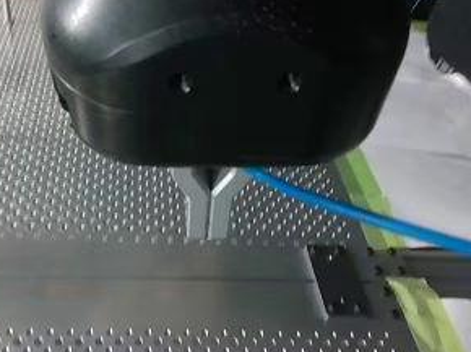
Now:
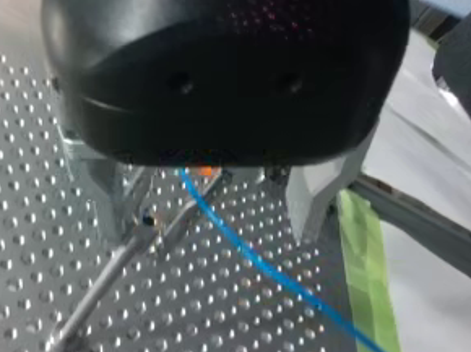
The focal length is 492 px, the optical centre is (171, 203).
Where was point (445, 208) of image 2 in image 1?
out of view
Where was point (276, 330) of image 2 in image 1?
out of view
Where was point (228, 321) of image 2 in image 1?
out of view
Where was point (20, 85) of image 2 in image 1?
[111, 341]
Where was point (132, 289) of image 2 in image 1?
out of view
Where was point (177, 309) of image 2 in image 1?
out of view
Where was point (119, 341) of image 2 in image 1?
out of view
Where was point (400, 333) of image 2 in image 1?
out of view
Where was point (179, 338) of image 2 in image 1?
out of view
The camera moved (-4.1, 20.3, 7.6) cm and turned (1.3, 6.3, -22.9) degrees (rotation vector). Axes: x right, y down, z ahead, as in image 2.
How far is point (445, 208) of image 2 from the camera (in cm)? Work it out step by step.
In image 1: out of view, so can't triangulate
Depth: about 63.4 cm
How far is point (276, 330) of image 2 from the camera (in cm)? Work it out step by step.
In image 1: out of view, so can't triangulate
Depth: about 37.7 cm
